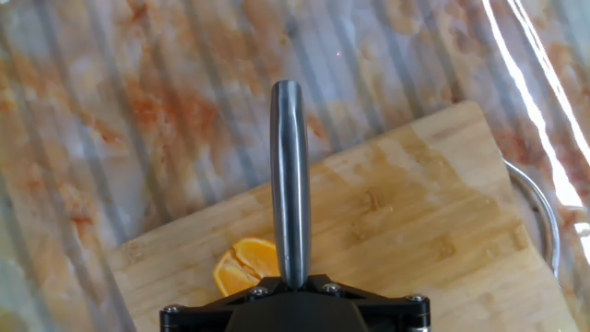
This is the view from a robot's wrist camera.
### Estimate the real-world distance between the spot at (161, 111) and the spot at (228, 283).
15.9 cm

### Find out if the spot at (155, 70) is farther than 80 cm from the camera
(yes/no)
No

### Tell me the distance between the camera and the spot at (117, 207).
35.7 cm

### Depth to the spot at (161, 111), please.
36.4 cm

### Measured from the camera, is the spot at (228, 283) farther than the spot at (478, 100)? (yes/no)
No

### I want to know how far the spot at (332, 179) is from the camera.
35.2 cm

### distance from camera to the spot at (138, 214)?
35.8 cm

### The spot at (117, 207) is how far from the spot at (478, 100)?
33.3 cm

